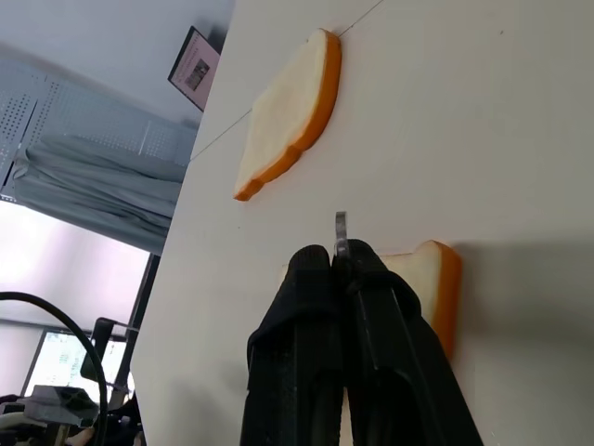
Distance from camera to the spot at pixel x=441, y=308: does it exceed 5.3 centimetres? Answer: yes
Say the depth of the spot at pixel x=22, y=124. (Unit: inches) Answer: about 48.6 inches
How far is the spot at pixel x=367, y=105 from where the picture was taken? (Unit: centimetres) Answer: about 20.2 centimetres
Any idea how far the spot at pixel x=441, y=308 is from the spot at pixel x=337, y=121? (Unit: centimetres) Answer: about 14.7 centimetres
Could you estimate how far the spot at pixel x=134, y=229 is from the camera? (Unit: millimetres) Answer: about 1330 millimetres
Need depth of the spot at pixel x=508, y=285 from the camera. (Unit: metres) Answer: about 0.106 metres
